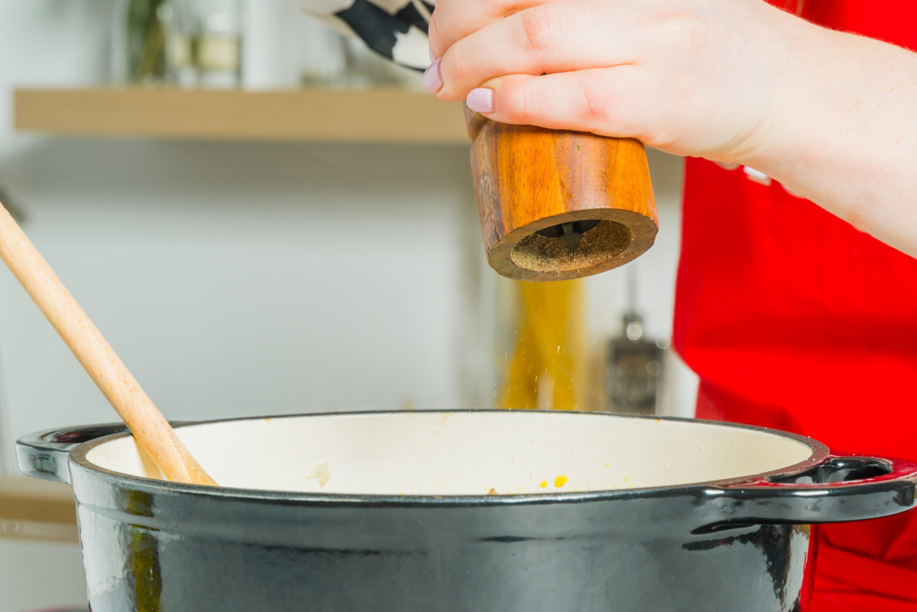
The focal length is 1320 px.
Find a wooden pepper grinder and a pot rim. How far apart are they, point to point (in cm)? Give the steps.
Wooden pepper grinder: at (559, 200), depth ≈ 42.5 cm
Pot rim: at (435, 502), depth ≈ 37.9 cm
Difference in the image plane ≈ 9.8 cm
Depth difference = 42.5 - 37.9 = 4.6 cm
Distance = sqrt(difference in the image plane^2 + depth difference^2) = sqrt(9.8^2 + 4.6^2) = 10.8 cm
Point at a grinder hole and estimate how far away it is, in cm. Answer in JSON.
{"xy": [571, 246], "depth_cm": 47.2}
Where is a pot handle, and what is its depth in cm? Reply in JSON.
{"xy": [56, 450], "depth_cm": 48.7}
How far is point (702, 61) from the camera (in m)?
0.459
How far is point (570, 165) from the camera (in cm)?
43.0
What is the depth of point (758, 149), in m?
0.497
